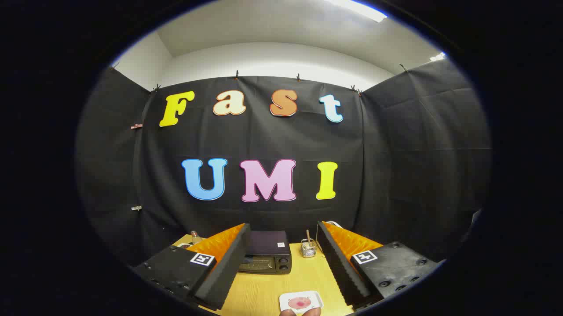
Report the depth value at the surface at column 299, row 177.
35.3 inches from the camera.
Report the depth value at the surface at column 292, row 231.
34.2 inches from the camera.
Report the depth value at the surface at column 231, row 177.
32.2 inches from the camera.
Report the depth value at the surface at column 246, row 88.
33.6 inches from the camera.
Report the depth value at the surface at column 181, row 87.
29.5 inches from the camera.
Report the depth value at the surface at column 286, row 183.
34.5 inches from the camera.
